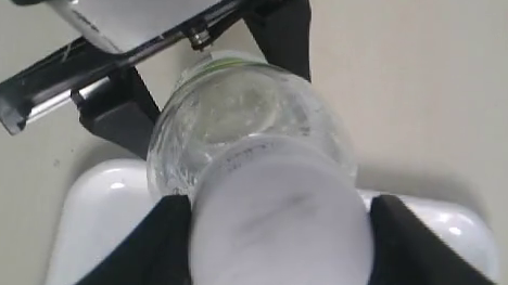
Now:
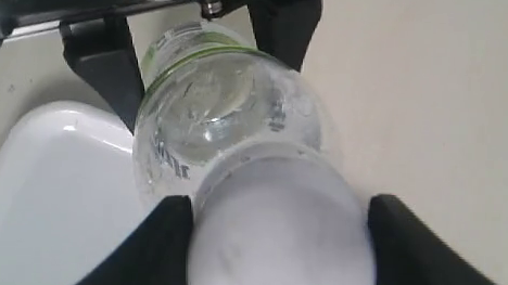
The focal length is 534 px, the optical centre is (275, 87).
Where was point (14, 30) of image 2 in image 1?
[32, 110]
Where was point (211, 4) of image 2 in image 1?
[198, 35]
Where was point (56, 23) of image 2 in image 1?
[68, 92]
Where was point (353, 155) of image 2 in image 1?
[397, 136]
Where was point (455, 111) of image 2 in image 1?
[490, 62]
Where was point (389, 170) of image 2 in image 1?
[438, 141]
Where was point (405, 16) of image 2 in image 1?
out of view
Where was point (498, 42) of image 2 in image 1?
out of view
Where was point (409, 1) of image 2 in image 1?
out of view
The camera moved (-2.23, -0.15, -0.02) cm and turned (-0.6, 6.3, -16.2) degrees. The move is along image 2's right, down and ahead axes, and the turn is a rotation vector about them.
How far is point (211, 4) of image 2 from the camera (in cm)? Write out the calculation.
Match in image 1: (198, 35)
Lens distortion: small
Without the rotation = (198, 35) rotated by (0.6, -6.3, 16.2) degrees = (156, 0)
Parallax in x = 156 - 211 = -55 px
Pixels from centre = 156 - 275 = -119 px
Depth = (focal length * move right - pixels from centre * move ahead) / parallax = (534 * (-2.23) - (-119) * (-0.02)) / (-55) = (-1190.82 - 2.38) / (-55) = -1193.2 / (-55) = 21.7 cm
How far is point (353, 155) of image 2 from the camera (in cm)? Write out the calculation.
Match in image 1: (397, 136)
Lens distortion: small
Without the rotation = (397, 136) rotated by (0.6, -6.3, 16.2) degrees = (320, 153)
Parallax in x = 320 - 353 = -33 px
Pixels from centre = 320 - 275 = 45 px
Depth = (focal length * move right - pixels from centre * move ahead) / parallax = (534 * (-2.23) - 45 * (-0.02)) / (-33) = (-1190.82 - (-0.9)) / (-33) = -1189.92 / (-33) = 36.1 cm
